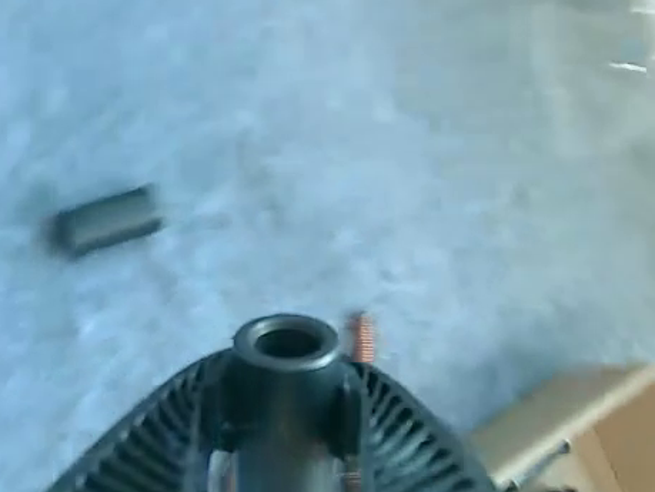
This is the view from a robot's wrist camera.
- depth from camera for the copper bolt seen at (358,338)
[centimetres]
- approx. 27.8cm
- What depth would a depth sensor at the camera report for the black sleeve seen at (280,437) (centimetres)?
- approx. 11.6cm
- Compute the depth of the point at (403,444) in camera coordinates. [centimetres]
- approx. 10.0cm
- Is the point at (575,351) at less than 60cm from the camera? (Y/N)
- Y
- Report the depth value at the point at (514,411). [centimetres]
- approx. 29.6cm
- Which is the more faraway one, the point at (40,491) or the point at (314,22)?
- the point at (314,22)
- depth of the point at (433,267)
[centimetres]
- approx. 31.2cm
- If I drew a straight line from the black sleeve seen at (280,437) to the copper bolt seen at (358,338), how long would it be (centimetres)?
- approx. 16.4cm
